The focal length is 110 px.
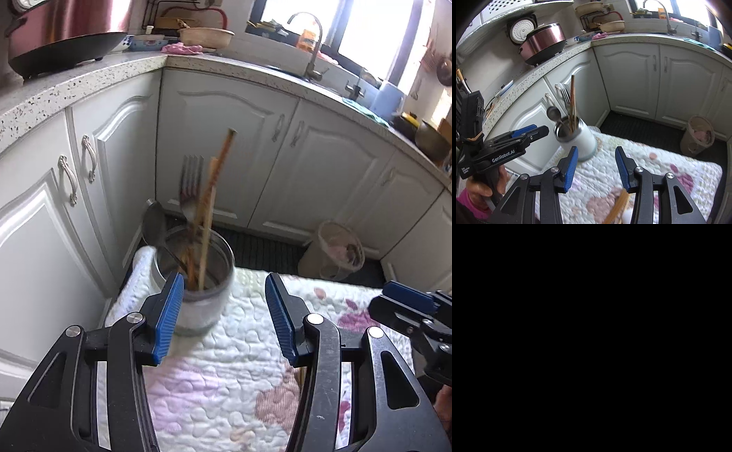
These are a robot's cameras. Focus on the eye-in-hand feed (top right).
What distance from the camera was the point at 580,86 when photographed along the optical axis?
64.5 cm

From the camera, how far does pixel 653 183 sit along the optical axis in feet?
0.19

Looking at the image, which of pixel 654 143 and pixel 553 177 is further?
pixel 654 143

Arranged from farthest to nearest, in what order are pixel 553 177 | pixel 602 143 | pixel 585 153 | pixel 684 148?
pixel 684 148
pixel 602 143
pixel 585 153
pixel 553 177

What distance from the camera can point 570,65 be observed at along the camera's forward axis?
526 mm

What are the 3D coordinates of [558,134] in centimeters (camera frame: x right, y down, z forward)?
(-10.0, 3.3, 28.0)

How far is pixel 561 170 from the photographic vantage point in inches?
2.99

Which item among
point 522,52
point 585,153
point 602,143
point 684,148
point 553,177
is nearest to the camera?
point 553,177

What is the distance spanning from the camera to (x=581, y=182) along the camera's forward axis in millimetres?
280

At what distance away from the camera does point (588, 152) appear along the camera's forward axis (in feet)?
1.02

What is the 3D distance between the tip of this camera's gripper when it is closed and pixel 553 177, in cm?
6.9

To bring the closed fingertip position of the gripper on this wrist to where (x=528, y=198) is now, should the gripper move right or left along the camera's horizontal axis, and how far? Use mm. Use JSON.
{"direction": "left", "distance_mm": 44}

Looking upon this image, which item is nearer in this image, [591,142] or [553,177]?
[553,177]

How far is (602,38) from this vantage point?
1.865ft

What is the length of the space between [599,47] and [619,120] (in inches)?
27.31

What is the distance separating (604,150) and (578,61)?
0.54 m

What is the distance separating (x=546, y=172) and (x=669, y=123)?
979 mm

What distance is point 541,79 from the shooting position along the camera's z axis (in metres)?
0.41

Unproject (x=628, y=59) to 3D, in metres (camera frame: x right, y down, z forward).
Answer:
(0.215, -0.409, 0.583)

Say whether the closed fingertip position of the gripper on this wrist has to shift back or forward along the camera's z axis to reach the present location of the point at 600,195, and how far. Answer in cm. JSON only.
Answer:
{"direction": "forward", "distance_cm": 11.2}

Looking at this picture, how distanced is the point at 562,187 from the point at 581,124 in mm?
215

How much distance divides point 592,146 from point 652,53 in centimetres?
60.4

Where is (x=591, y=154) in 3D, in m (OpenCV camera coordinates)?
(-0.010, 0.102, 0.323)

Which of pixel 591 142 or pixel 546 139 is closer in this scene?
pixel 591 142

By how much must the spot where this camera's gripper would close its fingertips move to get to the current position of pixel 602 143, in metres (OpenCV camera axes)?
(0.023, 0.033, 0.224)

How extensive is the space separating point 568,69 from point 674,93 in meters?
0.71

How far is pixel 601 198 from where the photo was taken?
0.772ft
